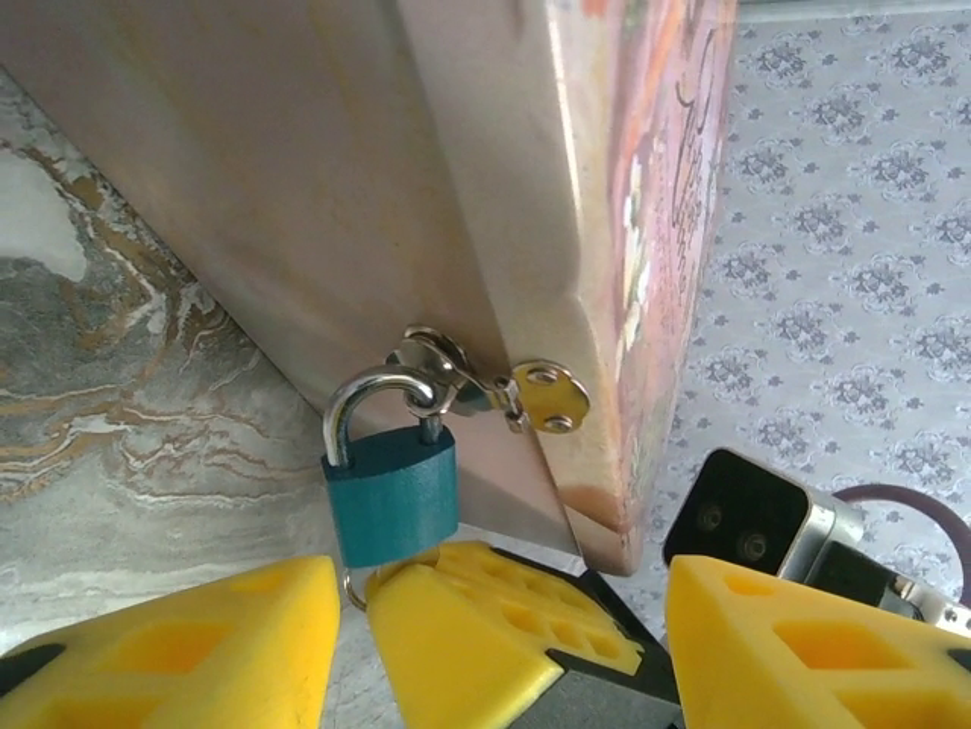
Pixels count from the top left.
Where's the pink floral box at [380, 183] relative to the claw, left or right?
(A) right
(B) left
(B)
Up or down in my own frame, to aim at the pink floral box at [380, 183]?
(A) down
(B) up
(B)
If we only count the gripper's forward direction, how far is the pink floral box at [380, 183] from the fingertips? Roughly is fine.
0.02 m
